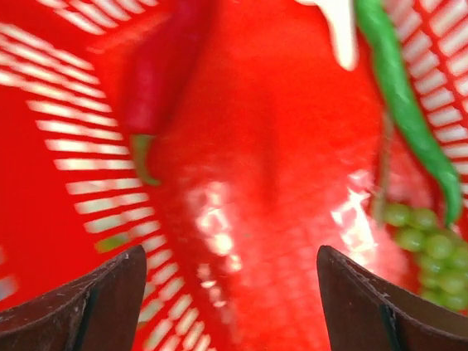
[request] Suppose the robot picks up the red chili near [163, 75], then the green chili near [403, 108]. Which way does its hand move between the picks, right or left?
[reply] right
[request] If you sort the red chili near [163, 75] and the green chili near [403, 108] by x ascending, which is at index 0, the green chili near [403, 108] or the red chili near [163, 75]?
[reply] the red chili
